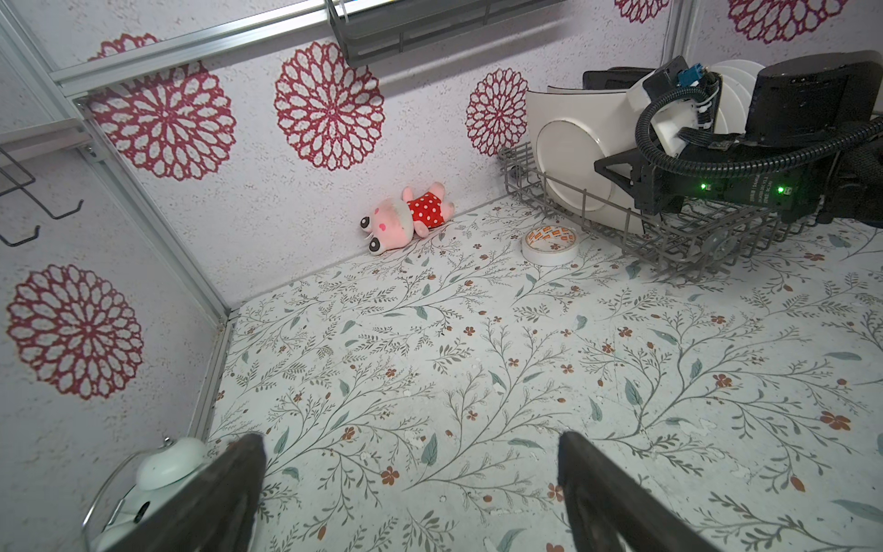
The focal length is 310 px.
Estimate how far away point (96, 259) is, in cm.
45.6
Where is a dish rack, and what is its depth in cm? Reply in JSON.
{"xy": [694, 242], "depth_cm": 47.8}
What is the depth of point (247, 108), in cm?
56.0
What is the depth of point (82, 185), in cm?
47.5
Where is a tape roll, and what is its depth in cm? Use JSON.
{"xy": [550, 248], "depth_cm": 53.3}
